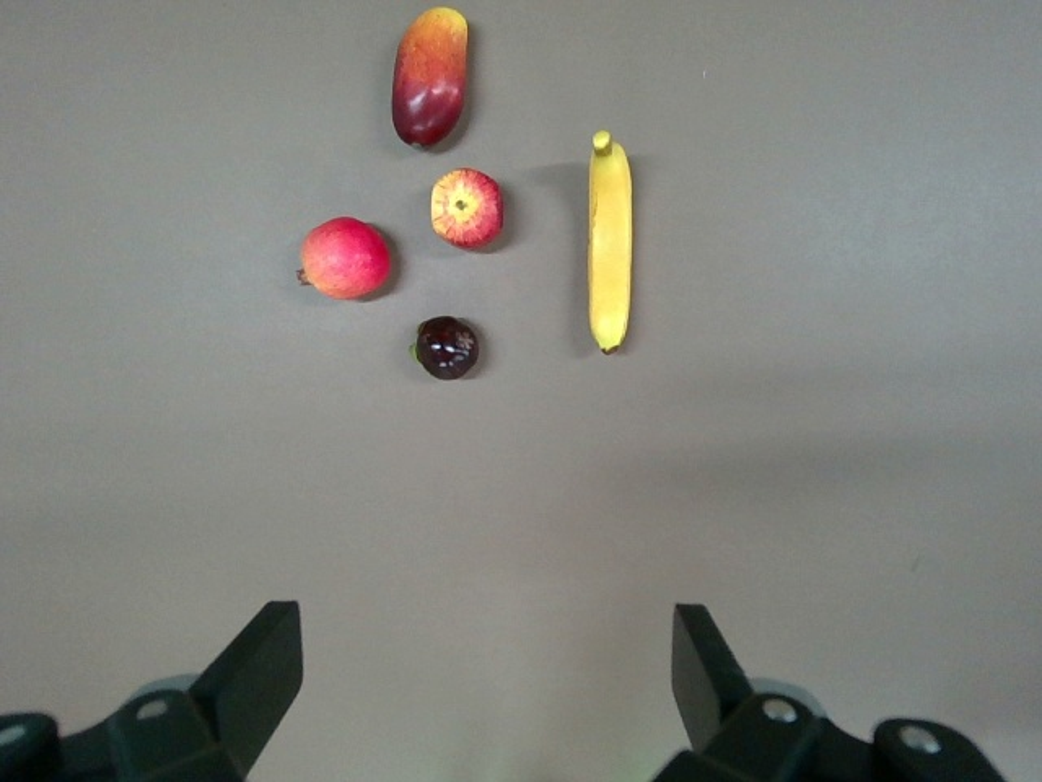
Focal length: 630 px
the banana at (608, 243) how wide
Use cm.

4.0

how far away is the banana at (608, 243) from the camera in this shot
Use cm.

57.4

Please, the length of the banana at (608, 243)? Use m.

0.190

